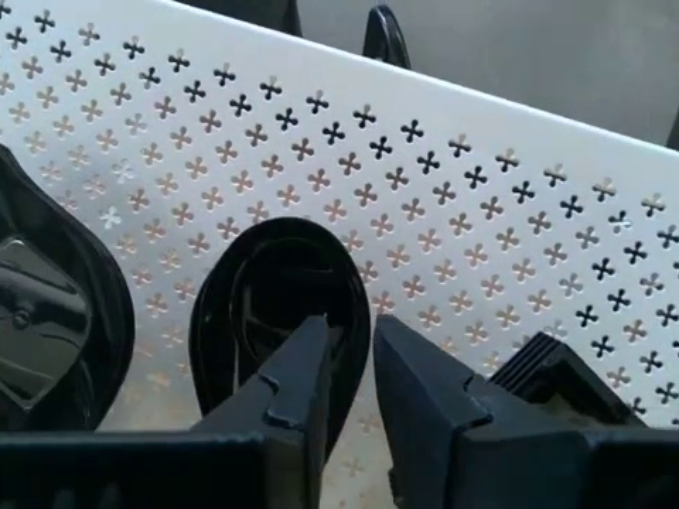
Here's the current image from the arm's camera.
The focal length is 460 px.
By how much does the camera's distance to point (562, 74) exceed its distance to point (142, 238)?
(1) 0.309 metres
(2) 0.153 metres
(2) 0.153 metres
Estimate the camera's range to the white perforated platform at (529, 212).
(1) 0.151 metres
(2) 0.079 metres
(1) 0.151 metres
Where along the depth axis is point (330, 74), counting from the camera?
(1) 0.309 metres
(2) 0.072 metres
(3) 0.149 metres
(3) 0.149 metres
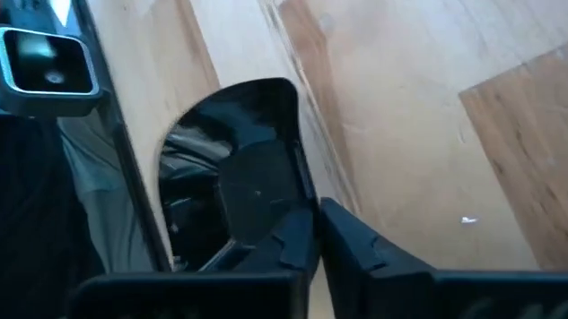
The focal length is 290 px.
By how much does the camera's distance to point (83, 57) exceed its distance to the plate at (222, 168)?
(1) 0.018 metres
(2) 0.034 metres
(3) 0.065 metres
(3) 0.065 metres
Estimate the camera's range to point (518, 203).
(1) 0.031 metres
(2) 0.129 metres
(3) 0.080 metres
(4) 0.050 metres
(3) 0.080 metres
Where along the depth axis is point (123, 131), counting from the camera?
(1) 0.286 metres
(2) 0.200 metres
(2) 0.200 metres
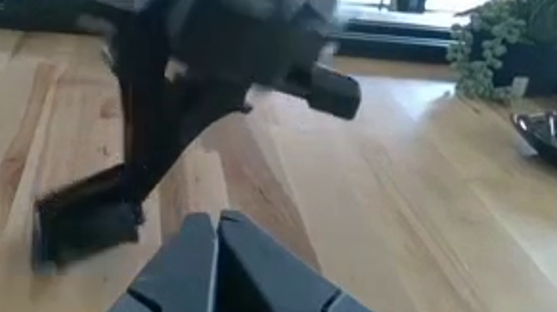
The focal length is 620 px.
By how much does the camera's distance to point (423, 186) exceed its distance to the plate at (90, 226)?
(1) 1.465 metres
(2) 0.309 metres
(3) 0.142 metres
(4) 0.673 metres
(3) 0.142 metres
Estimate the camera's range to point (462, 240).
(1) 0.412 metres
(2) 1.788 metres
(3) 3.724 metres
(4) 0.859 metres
(1) 0.412 metres
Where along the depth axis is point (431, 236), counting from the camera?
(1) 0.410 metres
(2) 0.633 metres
(1) 0.410 metres
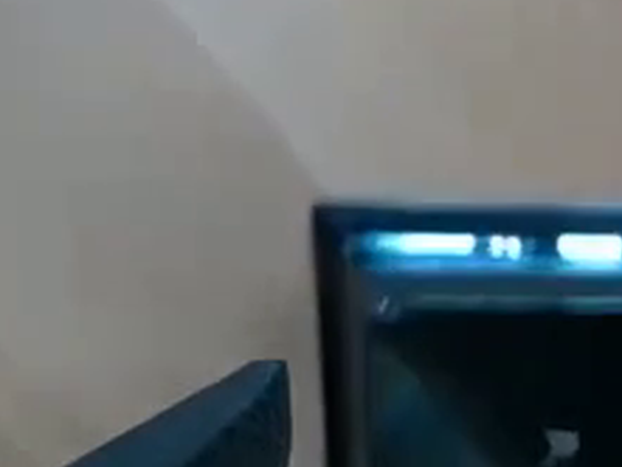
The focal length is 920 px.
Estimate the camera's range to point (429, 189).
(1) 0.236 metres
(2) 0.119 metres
(2) 0.119 metres
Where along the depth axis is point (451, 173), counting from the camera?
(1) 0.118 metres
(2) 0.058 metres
(1) 0.118 metres
